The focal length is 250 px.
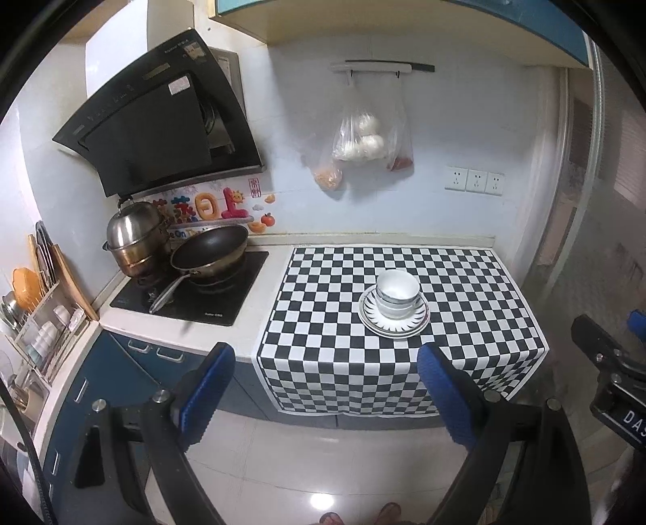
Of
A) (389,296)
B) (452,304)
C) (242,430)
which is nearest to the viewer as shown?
(389,296)

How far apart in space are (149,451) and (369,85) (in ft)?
2.79

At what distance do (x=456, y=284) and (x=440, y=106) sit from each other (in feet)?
1.94

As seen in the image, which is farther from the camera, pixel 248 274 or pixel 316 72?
pixel 248 274

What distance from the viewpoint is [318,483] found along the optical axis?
834 mm

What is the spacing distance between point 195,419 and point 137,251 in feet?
3.12

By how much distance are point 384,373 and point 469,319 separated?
0.991ft

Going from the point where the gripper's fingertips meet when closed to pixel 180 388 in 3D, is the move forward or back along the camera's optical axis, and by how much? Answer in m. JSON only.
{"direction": "back", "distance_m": 0.055}

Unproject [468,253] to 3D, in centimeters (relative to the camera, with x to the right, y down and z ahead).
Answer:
(58.0, -8.4, 86.6)

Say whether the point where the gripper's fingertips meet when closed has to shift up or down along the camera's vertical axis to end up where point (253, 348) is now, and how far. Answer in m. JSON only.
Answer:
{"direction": "down", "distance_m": 0.160}

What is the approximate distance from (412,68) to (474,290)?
28.73 inches

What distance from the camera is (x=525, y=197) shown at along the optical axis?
0.64 metres

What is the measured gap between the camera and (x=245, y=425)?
3.544 feet

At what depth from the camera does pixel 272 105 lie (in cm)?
66.8

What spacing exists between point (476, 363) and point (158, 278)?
115.5 cm

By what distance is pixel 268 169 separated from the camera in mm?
827

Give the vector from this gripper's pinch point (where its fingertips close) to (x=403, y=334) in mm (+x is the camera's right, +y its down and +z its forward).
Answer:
(195, 110, 440)

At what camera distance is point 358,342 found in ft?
1.99

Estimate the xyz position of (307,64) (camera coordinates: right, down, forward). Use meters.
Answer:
(-0.049, -0.652, 0.565)

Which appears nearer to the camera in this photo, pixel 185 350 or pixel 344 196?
pixel 185 350

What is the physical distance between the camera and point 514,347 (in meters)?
0.52

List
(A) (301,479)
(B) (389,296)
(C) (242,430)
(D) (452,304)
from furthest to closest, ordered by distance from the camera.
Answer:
(C) (242,430) > (A) (301,479) > (D) (452,304) > (B) (389,296)

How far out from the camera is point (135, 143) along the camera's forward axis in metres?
0.57

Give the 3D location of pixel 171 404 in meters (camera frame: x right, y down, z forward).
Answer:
(-0.054, 0.047, 0.068)

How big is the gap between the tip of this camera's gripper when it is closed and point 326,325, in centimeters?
53.9

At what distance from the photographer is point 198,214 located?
38.62 inches

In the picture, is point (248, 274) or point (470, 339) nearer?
point (470, 339)
